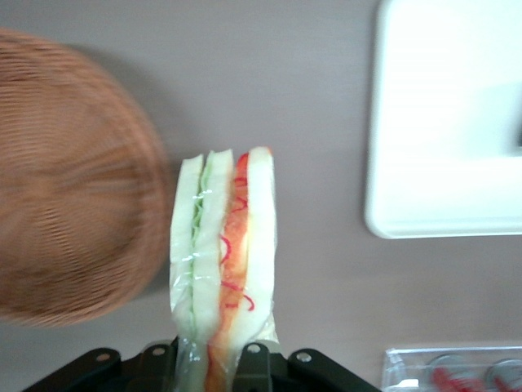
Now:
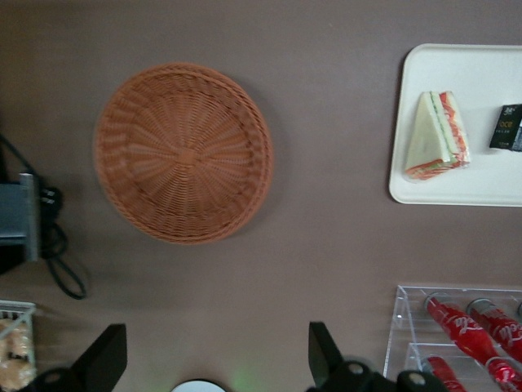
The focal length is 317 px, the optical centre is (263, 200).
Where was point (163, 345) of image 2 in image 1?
out of view
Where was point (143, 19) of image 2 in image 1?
out of view
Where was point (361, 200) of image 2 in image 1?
[326, 234]
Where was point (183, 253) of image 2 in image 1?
[68, 326]
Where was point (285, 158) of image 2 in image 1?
hidden
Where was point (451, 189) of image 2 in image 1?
[461, 210]
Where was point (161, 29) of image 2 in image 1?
out of view
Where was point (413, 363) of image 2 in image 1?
out of view
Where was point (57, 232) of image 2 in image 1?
out of view
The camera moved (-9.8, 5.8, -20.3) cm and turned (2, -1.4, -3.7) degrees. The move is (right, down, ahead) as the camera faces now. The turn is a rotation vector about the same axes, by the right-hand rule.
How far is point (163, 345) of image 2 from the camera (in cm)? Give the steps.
In image 1: out of view, so can't triangulate
Depth ≈ 65.7 cm
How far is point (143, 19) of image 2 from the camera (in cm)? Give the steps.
In image 1: out of view, so can't triangulate
Depth ≈ 51.5 cm
